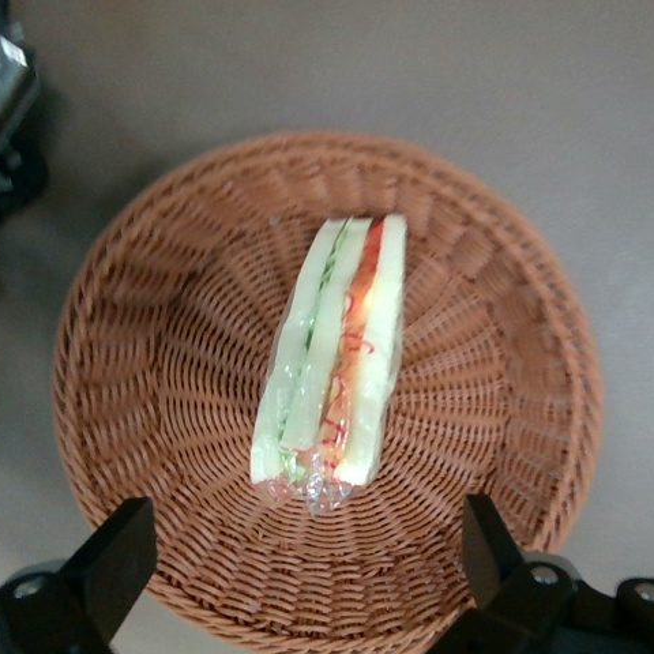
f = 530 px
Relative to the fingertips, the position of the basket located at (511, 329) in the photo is higher.
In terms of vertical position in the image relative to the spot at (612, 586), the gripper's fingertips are further up.
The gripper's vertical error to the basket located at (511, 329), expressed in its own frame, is 3 cm up.
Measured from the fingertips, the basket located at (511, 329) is 17 cm away.
